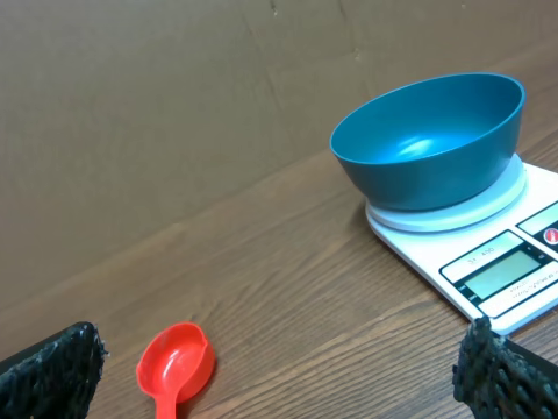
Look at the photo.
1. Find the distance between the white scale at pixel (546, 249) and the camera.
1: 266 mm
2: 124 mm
1
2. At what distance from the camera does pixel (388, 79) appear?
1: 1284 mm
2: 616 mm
2
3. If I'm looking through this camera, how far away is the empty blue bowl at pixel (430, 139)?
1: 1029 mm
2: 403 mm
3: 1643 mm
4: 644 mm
2
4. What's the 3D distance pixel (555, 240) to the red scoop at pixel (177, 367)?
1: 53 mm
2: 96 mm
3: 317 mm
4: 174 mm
3
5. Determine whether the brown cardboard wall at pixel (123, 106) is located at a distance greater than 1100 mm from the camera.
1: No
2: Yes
1
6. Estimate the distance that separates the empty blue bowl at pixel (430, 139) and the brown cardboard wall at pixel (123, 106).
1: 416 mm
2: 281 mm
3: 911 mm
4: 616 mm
1
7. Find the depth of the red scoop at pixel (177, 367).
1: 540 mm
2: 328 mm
2
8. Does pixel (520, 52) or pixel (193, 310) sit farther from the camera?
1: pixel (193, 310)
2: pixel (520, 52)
2
